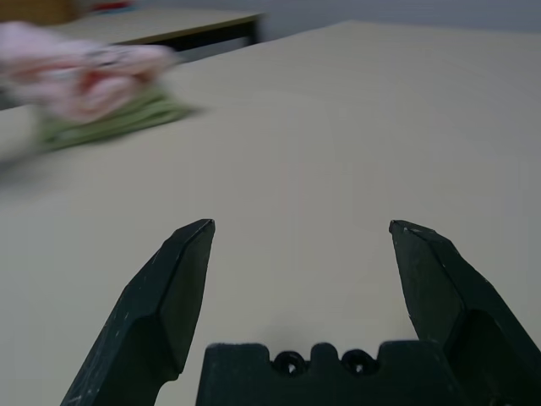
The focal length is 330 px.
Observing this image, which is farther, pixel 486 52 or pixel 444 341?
pixel 486 52

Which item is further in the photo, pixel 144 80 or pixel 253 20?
pixel 253 20

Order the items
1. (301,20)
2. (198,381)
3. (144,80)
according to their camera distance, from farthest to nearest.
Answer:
(301,20) > (144,80) > (198,381)

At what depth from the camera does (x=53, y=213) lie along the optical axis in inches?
11.30

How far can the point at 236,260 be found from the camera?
0.743ft

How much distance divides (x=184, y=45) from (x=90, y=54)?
80.4 centimetres

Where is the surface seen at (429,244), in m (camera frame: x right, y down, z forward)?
(0.049, 0.012, 0.099)

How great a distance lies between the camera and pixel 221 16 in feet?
4.066

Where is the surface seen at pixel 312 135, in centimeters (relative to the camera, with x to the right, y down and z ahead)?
(5.2, -7.9, 38.5)

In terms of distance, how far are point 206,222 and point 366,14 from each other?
3.468 feet

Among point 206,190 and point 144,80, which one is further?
point 144,80

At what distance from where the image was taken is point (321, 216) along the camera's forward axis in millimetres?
261

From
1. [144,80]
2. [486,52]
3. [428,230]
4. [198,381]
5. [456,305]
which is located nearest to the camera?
[456,305]

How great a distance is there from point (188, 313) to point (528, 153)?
36.4cm

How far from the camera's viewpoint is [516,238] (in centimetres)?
22.8

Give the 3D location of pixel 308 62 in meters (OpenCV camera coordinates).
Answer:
(0.082, -0.285, 0.666)

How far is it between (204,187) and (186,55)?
96.0 cm

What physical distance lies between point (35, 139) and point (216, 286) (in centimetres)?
37.8

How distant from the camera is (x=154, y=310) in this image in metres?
0.076

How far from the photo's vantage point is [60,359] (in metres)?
0.173

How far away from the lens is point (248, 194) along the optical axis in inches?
11.52

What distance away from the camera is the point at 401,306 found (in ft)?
0.619

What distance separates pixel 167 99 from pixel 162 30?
2.407 feet
